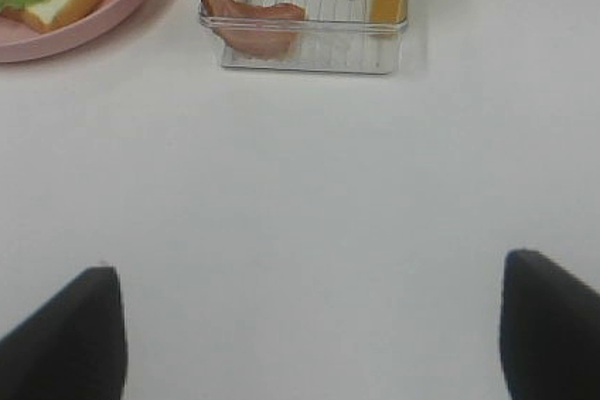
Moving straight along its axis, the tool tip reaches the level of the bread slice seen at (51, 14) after 384 millimetres.
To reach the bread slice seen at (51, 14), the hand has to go left.
